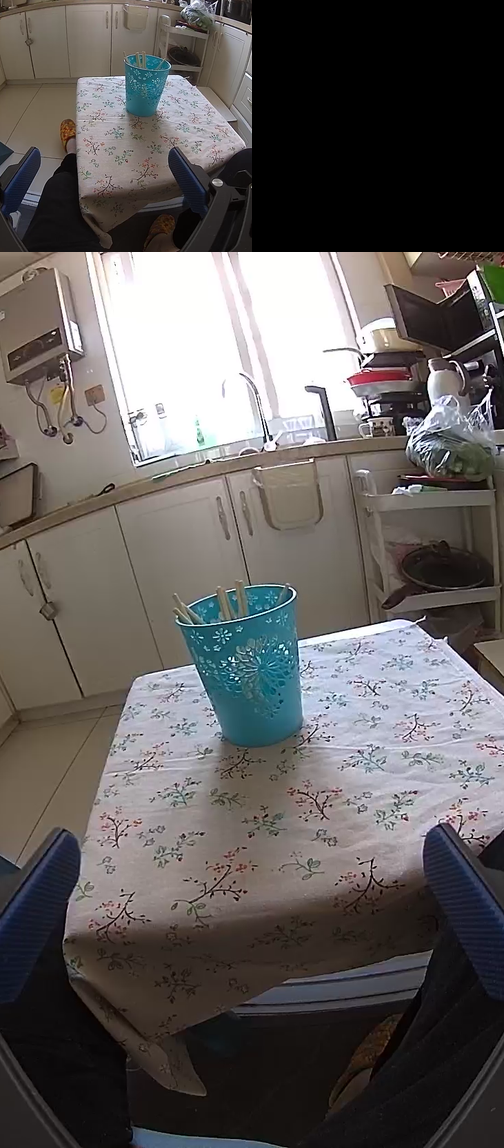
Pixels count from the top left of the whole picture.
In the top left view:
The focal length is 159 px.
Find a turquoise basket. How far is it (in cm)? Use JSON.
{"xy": [146, 88], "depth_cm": 41.7}
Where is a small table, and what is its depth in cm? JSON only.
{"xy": [156, 142], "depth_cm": 39.2}
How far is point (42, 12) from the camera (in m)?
1.09
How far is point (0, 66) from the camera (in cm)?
134.5
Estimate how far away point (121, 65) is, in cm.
137.4
